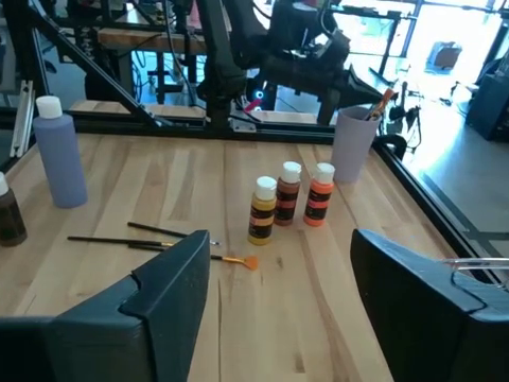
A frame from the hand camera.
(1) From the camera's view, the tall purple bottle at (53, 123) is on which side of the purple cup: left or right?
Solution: left
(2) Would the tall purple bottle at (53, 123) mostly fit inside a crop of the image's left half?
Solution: yes
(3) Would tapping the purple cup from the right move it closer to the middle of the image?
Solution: yes
